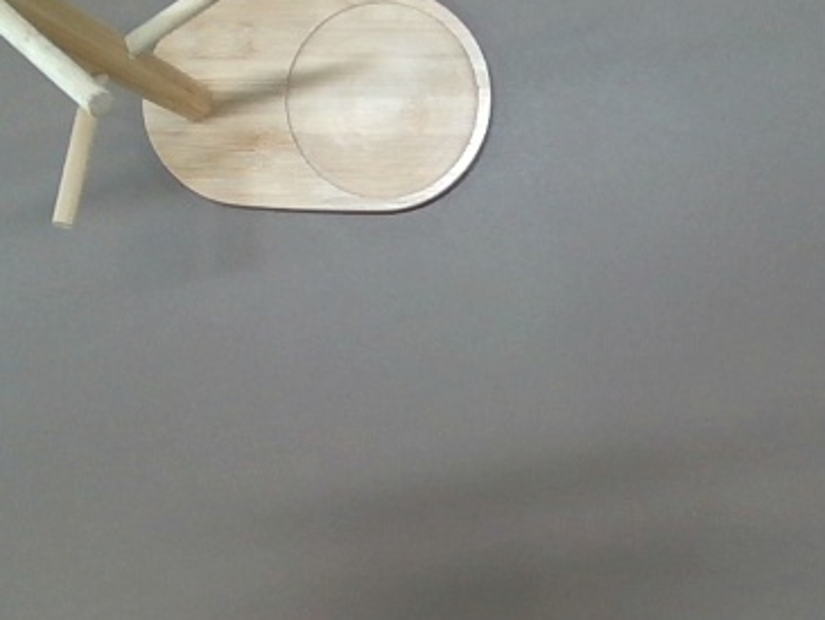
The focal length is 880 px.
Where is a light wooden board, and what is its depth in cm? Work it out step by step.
Location: (351, 91)
Edges: (215, 99), (489, 99)
Size in pixels = 489 - 215 = 274 px
Actual size: about 17.1 cm
Depth = focal length * actual size / size in pixels = 880 * 17.1 / 274 = 54.9 cm
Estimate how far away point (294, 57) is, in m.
0.54
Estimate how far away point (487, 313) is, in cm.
55.9
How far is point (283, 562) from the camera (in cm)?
58.3
